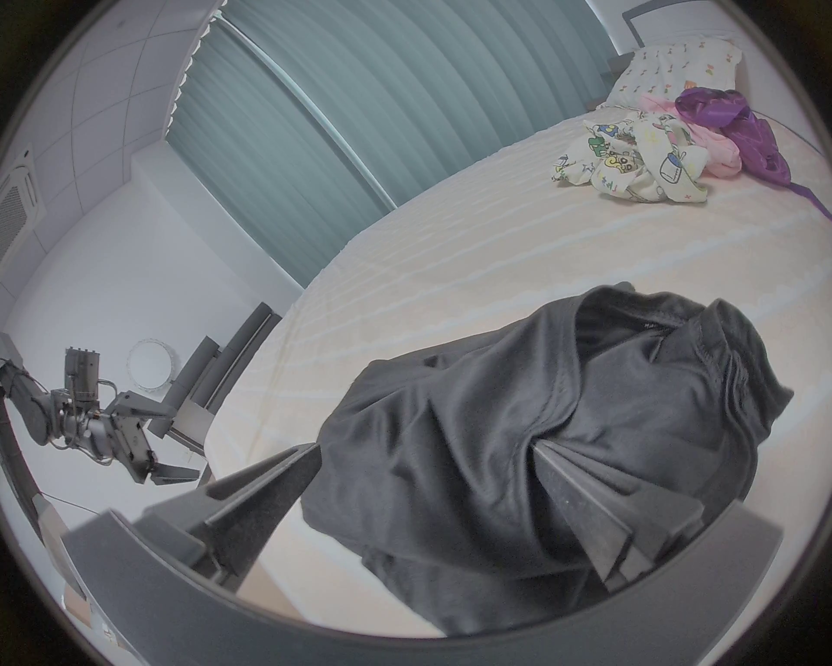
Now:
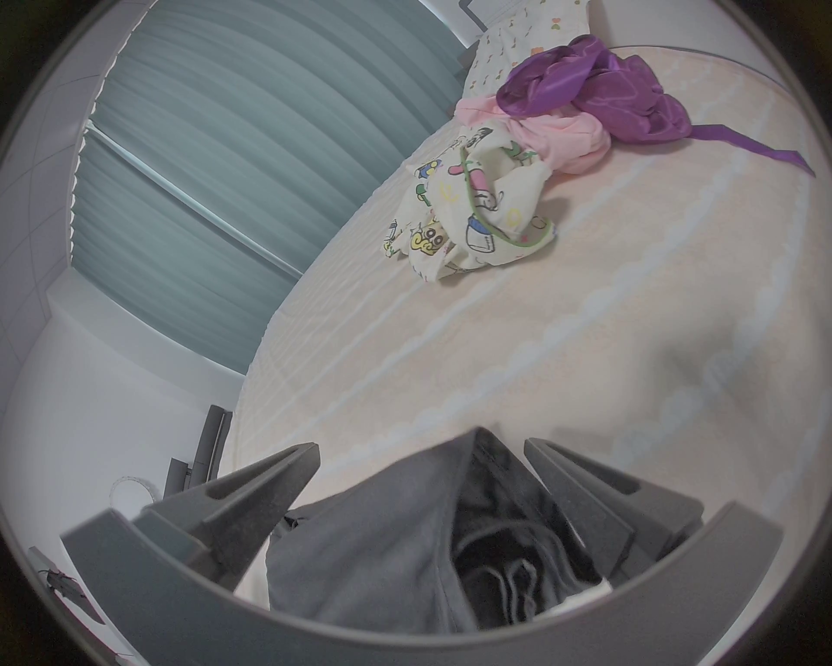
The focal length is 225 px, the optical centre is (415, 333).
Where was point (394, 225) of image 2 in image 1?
[565, 158]
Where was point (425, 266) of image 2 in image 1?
[618, 178]
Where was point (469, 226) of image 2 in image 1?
[667, 159]
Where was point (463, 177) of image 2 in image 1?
[664, 131]
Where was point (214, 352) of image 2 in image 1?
[282, 256]
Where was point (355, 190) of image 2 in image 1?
[476, 146]
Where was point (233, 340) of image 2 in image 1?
[304, 250]
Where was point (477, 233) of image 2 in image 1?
[672, 165]
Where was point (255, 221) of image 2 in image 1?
[370, 143]
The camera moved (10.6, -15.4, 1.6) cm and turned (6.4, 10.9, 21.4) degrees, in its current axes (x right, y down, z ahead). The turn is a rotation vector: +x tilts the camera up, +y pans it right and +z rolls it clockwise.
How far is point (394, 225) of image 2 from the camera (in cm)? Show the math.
Same point in image 1: (565, 158)
Lens distortion: too large to triangulate
Depth by eye ~ 31.9 cm
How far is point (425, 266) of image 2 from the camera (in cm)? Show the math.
Same point in image 1: (618, 178)
Lens distortion: too large to triangulate
Depth by eye ~ 20.3 cm
